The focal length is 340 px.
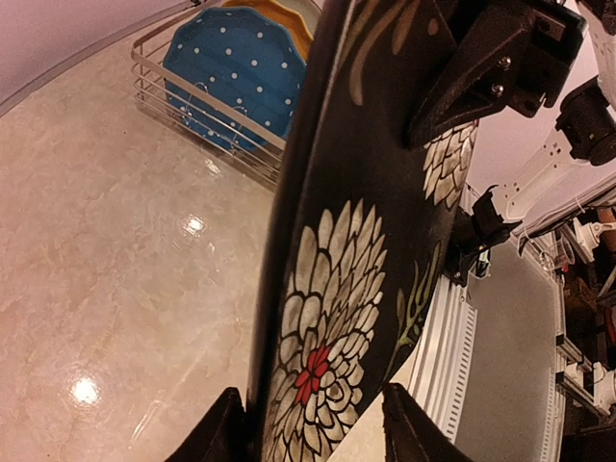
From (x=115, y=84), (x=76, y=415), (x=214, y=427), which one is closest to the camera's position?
(x=214, y=427)

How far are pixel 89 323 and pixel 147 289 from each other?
78 millimetres

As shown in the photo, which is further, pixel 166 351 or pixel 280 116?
pixel 280 116

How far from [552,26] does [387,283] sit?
0.530 feet

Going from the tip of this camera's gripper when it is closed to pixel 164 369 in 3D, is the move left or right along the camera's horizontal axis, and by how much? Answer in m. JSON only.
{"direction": "left", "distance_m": 0.153}

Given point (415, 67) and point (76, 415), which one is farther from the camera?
point (76, 415)

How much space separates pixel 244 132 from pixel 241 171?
73 mm

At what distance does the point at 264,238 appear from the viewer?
44.5cm

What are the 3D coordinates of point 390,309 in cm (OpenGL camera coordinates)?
(4.9, -4.7, -19.8)

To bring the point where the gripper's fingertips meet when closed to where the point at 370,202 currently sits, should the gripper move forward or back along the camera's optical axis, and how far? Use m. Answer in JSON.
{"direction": "forward", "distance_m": 0.028}

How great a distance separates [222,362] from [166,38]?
1.840 ft

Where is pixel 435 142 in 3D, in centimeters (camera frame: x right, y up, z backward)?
(6.9, 4.9, -17.4)

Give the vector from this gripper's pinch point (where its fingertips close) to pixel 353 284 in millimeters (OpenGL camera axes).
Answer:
(17, 29, -42)

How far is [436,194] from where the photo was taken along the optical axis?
0.641 ft

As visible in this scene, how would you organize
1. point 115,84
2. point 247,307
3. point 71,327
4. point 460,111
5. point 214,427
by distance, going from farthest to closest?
1. point 115,84
2. point 247,307
3. point 71,327
4. point 460,111
5. point 214,427

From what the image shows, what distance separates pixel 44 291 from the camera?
0.921 feet

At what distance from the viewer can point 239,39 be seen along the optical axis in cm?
36.1

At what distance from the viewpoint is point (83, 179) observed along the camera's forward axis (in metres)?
0.352

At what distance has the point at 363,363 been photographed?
0.589 ft

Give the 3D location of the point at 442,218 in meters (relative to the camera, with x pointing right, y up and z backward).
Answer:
(0.087, 0.009, -0.211)

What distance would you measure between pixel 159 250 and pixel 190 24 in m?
0.276

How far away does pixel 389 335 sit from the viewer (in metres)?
0.206

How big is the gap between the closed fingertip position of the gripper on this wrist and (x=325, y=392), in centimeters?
5.8

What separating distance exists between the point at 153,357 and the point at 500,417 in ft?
1.983

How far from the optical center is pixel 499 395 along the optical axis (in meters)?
0.530

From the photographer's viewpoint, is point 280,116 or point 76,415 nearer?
point 76,415

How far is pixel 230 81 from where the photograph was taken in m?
0.399
